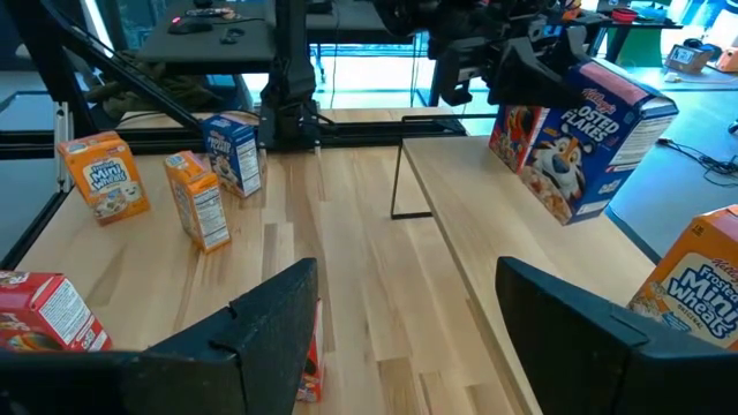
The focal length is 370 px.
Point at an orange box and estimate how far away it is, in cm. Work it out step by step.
Position in the image: (98, 157)
Opposite edges: (89, 136), (118, 220)
Span in pixels = √((118 − 89)² + (220 − 136)²) = 89 px
True span ≈ 13.1 cm
Distance from the camera = focal length × true span ÷ span in pixels = 370 × 13.1 ÷ 89 = 54.5 cm
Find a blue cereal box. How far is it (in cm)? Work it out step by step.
Position in the image: (228, 134)
Opposite edges: (226, 118), (238, 194)
Span in pixels = √((238 − 226)² + (194 − 118)²) = 77 px
True span ≈ 12.8 cm
Distance from the camera = focal length × true span ÷ span in pixels = 370 × 12.8 ÷ 77 = 61.5 cm
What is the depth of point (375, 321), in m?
0.469
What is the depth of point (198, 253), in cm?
53.4
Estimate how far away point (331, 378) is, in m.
0.408
